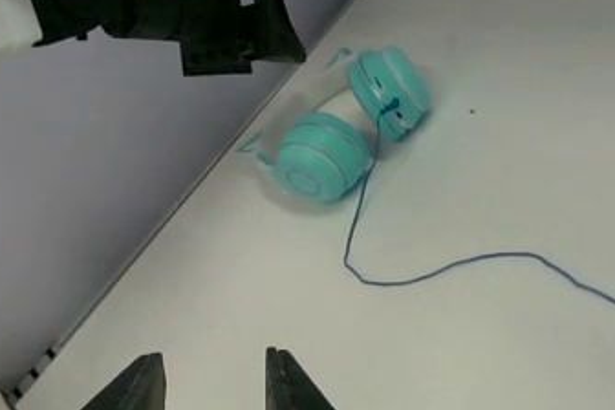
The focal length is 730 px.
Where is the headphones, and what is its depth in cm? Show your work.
Position in the image: (337, 140)
Edge pixels: (281, 182), (408, 58)
Size in pixels = sqrt((408 - 281)^2 + (182 - 58)^2) = 177 px
True size ≈ 15.4 cm
Distance = focal length * true size / size in pixels = 730 * 15.4 / 177 = 63.5 cm
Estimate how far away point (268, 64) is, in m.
0.908
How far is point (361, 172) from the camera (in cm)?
65.1
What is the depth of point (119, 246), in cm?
88.2
